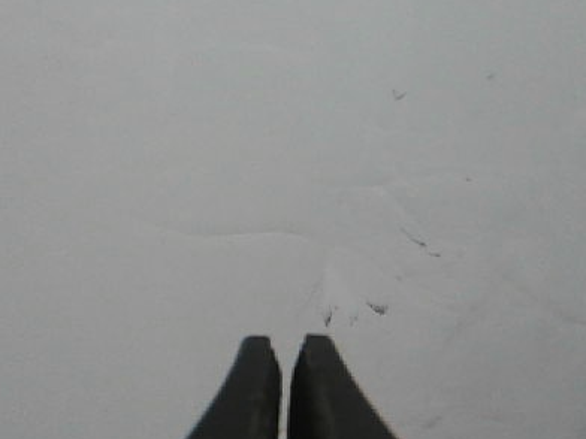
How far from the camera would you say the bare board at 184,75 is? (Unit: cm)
It's 24.0 cm away.

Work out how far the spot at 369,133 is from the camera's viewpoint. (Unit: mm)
The camera is 247 mm from the spot at 369,133.

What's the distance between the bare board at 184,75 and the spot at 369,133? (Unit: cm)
About 6.5 cm.

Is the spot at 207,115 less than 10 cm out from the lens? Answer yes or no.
no

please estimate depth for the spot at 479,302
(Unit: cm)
26.0 cm from the camera.

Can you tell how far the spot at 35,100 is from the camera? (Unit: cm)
Close to 23.8 cm.

